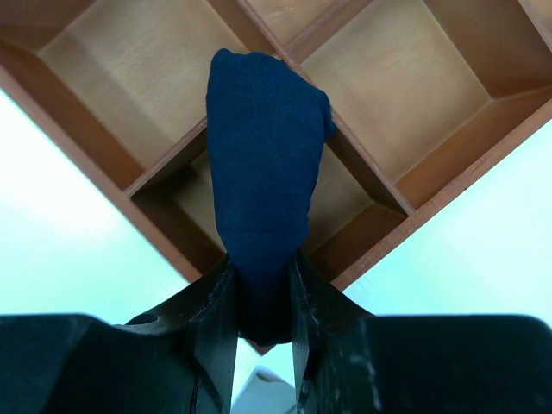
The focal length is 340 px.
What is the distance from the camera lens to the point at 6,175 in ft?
0.566

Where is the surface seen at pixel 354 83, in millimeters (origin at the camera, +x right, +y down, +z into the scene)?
(39, -64, 171)

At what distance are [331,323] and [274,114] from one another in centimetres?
7.1

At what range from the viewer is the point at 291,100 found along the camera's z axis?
0.375 feet

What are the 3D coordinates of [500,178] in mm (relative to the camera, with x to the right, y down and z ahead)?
(126, -17, 191)

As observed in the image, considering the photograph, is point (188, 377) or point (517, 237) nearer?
point (188, 377)

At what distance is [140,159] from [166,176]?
0.024 meters

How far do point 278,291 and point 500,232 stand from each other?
5.83 inches

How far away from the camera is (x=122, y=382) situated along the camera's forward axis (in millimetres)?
43

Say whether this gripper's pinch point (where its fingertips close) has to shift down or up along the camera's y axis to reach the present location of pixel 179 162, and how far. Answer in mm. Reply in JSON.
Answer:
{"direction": "up", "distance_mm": 40}

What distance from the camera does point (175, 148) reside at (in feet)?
0.427

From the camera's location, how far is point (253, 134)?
4.45 inches

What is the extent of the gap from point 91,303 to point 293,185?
14.1cm

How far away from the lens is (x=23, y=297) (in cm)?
18.4

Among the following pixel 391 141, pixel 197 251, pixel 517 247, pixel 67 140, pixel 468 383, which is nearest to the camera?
pixel 468 383

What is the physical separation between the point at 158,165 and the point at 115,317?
0.106 meters

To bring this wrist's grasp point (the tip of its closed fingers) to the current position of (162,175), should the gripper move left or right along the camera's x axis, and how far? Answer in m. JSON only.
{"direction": "left", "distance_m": 0.044}

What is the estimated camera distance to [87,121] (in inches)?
6.10

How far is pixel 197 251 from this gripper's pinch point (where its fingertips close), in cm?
3.2

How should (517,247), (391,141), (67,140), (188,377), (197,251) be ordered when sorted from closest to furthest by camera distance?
(188,377) < (67,140) < (197,251) < (391,141) < (517,247)

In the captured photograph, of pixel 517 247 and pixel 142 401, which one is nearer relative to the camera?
pixel 142 401

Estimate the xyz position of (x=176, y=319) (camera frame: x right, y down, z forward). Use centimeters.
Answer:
(-2.2, 2.4, 7.3)

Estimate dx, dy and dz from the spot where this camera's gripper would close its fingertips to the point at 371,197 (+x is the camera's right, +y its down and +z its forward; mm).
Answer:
(55, -25, 31)

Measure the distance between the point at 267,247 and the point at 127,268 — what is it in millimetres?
103

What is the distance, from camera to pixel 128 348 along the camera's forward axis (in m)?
0.044

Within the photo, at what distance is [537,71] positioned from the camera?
143mm

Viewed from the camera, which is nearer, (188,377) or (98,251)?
(188,377)
